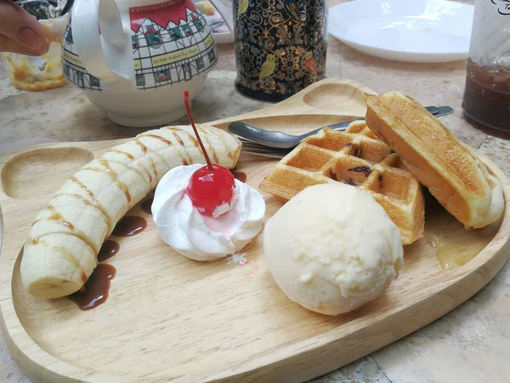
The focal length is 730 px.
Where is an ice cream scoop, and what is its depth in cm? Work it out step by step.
Pixel: (333, 248)
Endpoints: (263, 237), (403, 260)
Span in pixels = sqrt((403 - 263)**2 + (260 - 237)**2) = 142 px
Physical span ~ 6.1 cm
Depth = focal length * physical span / span in pixels = 730 * 6.1 / 142 = 31.4 cm
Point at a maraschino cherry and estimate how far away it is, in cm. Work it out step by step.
Pixel: (208, 180)
Endpoints: (186, 91), (212, 215)
Span in pixels = sqrt((212 - 186)**2 + (215 - 91)**2) = 127 px
Physical span ~ 6.2 cm
Depth = focal length * physical span / span in pixels = 730 * 6.2 / 127 = 35.6 cm
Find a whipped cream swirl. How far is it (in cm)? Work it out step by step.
Pixel: (201, 226)
Endpoints: (152, 207), (260, 230)
Span in pixels = sqrt((260 - 152)**2 + (230 - 207)**2) = 110 px
Physical span ~ 5.4 cm
Depth = focal length * physical span / span in pixels = 730 * 5.4 / 110 = 35.8 cm
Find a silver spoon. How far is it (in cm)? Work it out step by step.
Pixel: (293, 140)
Endpoints: (230, 132), (451, 111)
Span in pixels = sqrt((451 - 230)**2 + (132 - 111)**2) = 222 px
Physical span ~ 13.0 cm
Depth = focal length * physical span / span in pixels = 730 * 13.0 / 222 = 42.7 cm
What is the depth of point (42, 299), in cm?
33.4
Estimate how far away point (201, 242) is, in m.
0.35
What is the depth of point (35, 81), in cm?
55.3
